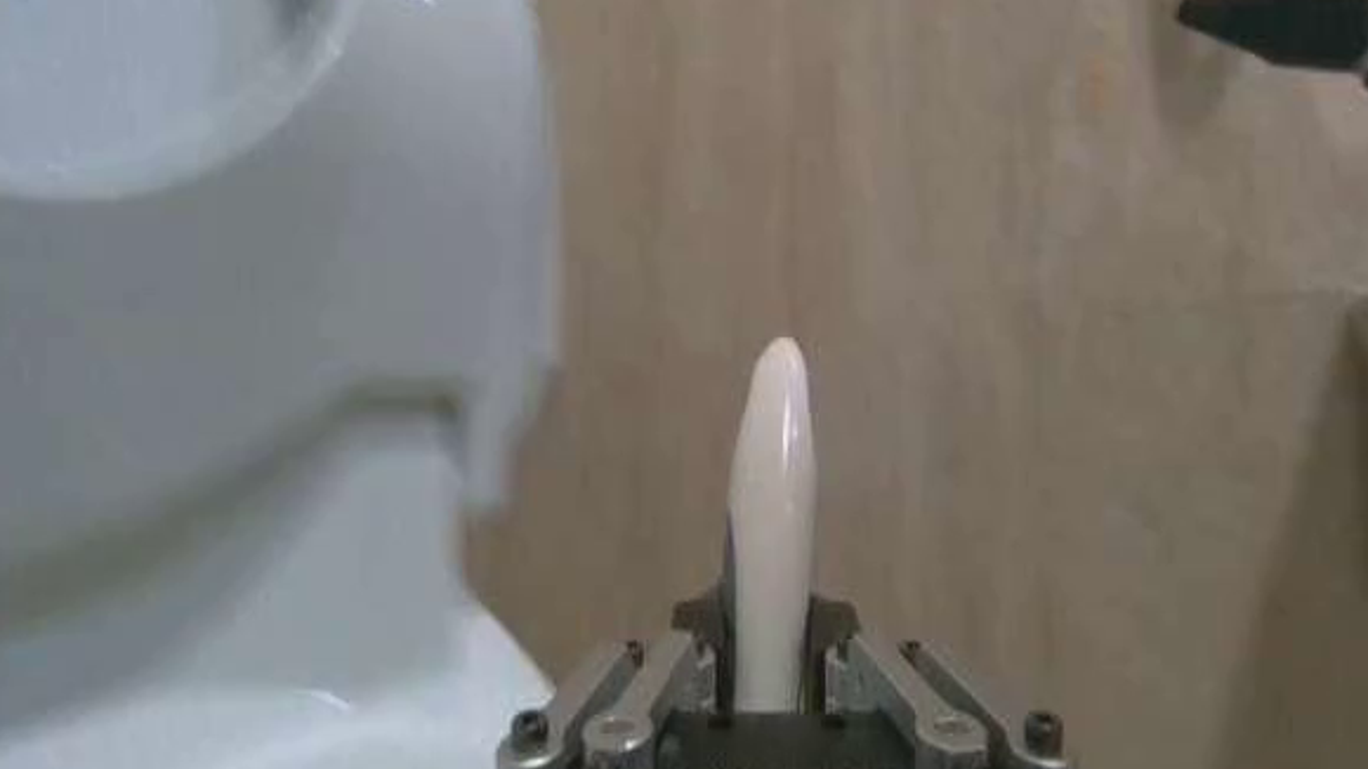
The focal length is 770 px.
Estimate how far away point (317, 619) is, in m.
0.27
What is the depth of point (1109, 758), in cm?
41.6
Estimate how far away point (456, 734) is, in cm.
27.0
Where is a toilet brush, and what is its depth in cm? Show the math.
Location: (765, 515)
Opposite edges: (727, 526), (814, 526)
Apparent size = 814 - 727 = 87 px
Real size ≈ 2.1 cm
Distance from the camera = focal length × real size / apparent size = 770 × 2.1 / 87 = 18.6 cm
